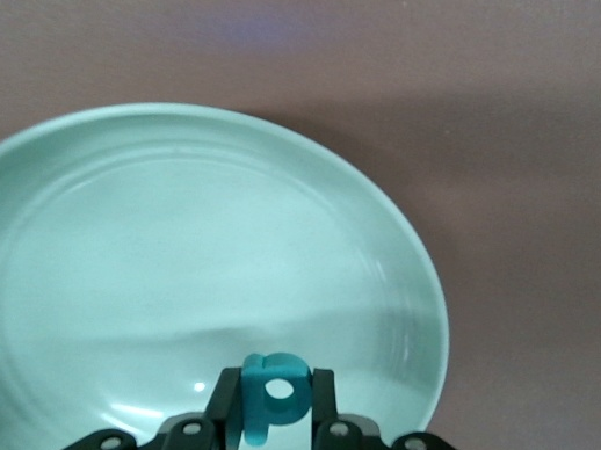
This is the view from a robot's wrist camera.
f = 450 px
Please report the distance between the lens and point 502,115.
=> Approx. 16.3 cm.
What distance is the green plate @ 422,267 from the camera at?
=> Approx. 15.5 cm.
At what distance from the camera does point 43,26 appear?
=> Approx. 14.6 cm.
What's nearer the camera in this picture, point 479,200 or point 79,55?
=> Point 79,55.
